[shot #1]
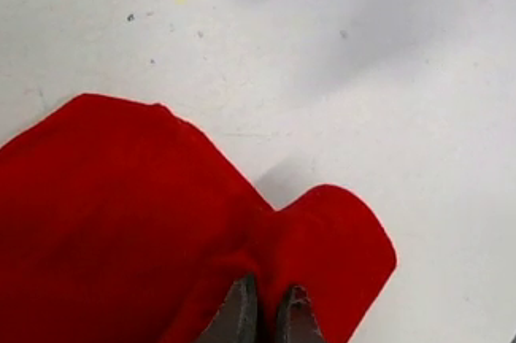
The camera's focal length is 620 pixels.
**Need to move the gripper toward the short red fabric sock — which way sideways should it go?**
left

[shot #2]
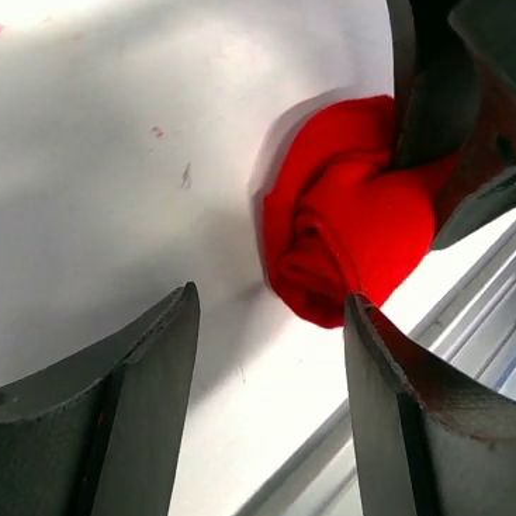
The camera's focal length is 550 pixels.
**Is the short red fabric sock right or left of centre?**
right

